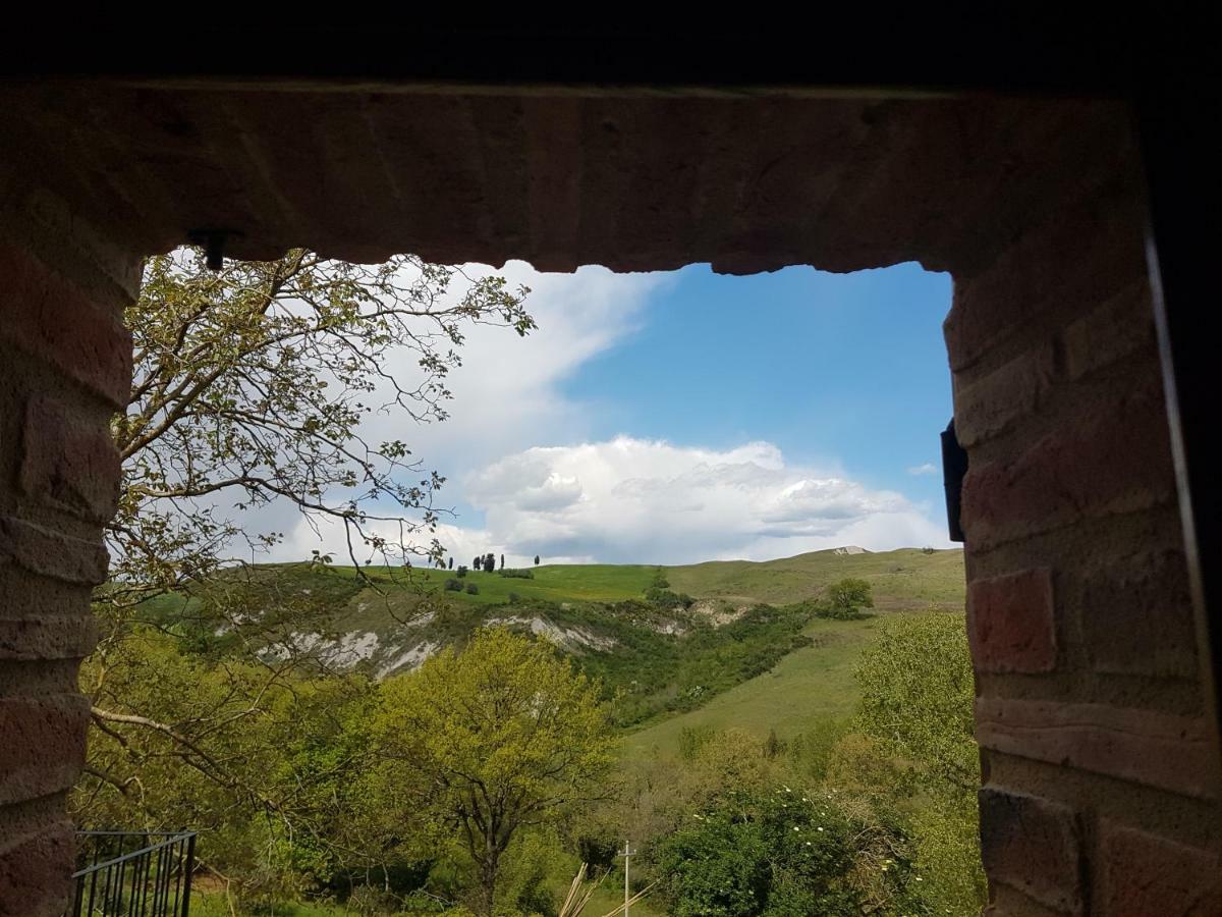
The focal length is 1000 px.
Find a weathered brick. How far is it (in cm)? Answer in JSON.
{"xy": [1104, 741], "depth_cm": 81.8}
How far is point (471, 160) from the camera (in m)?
0.838
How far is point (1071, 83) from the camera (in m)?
0.787
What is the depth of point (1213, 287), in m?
0.773
